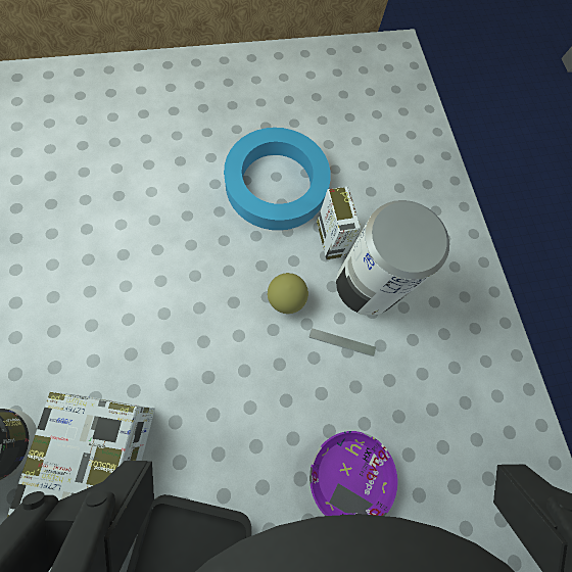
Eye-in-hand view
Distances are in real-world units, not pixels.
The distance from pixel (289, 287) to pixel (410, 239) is 118 mm.
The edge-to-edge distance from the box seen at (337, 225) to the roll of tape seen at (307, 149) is 7 mm.
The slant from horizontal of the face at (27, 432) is 89°.
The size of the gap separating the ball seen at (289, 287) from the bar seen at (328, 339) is 22 mm.
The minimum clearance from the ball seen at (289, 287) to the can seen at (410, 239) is 33 mm.
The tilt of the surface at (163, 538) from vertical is 90°.
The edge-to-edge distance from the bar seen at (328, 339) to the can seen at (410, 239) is 28 mm.
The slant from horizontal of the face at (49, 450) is 0°.
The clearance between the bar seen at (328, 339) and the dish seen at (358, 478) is 73 mm.
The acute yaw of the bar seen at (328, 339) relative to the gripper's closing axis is 15°.
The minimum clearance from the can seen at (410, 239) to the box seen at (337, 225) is 5 mm.
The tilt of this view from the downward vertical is 18°.
